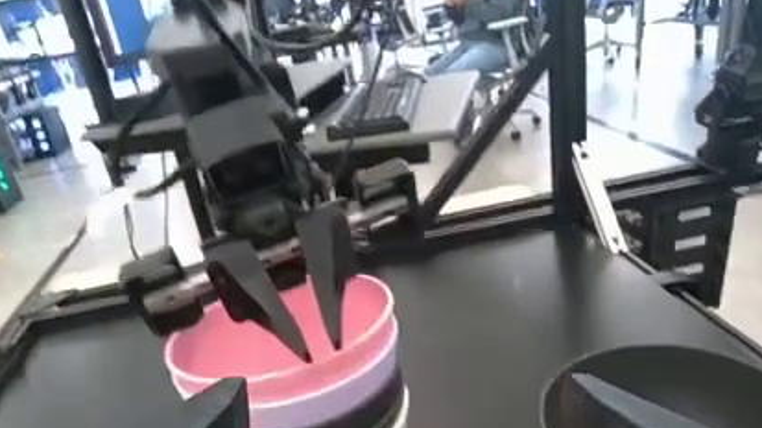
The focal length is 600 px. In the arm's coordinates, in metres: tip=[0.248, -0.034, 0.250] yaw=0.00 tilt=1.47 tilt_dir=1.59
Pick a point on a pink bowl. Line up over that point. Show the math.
Pink bowl: pixel (244, 349)
Going straight down, the gripper lands: below the image
Gap right in the image ≈ -0.112 m
Gap up in the image ≈ 0.272 m
Image right, in the arm's axes = (cos(yaw), sin(yaw)) = (cos(0.00), sin(0.00)) = (1.000, 0.000)
Image up, in the arm's axes = (-sin(yaw), cos(yaw)) = (0.000, 1.000)
Move = gap right · image right + gap up · image up = -0.112 · (1.000, 0.000) + 0.272 · (0.000, 1.000) = (-0.112, 0.272) m
Target = tip + move = (0.248, -0.034) + (-0.112, 0.272) = (0.136, 0.238) m
Distance to move = √((-0.112)² + 0.272²) = 0.294 m
Lined up before moving (within 0.02 m)? 0.294 ≥ 0.02, so no
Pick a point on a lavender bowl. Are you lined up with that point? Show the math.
Lavender bowl: pixel (342, 404)
Going straight down, the gripper lands: below the image
Gap right in the image ≈ -0.041 m
Gap up in the image ≈ 0.188 m
Image right, in the arm's axes = (cos(yaw), sin(yaw)) = (cos(0.00), sin(0.00)) = (1.000, 0.000)
Image up, in the arm's axes = (-sin(yaw), cos(yaw)) = (0.000, 1.000)
Move = gap right · image right + gap up · image up = -0.041 · (1.000, 0.000) + 0.188 · (0.000, 1.000) = (-0.041, 0.188) m
Target = tip + move = (0.248, -0.034) + (-0.041, 0.188) = (0.207, 0.154) m
Distance to move = √((-0.041)² + 0.188²) = 0.192 m
Lined up (within 0.02 m)? 0.192 ≥ 0.02, so no
